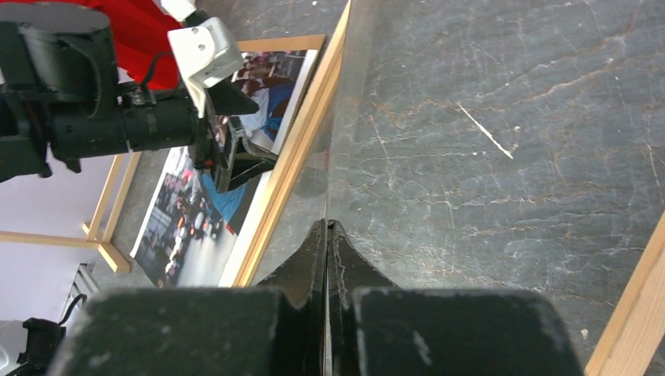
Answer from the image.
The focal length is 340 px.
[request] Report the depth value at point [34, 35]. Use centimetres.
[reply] I'd estimate 22.9 cm.
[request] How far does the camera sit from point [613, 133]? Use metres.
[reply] It's about 0.216 m away.
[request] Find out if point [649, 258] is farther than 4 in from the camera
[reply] Yes.
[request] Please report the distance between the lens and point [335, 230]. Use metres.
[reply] It's 0.128 m away.
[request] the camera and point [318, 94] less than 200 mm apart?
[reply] No.
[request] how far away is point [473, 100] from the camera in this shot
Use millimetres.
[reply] 280 mm.
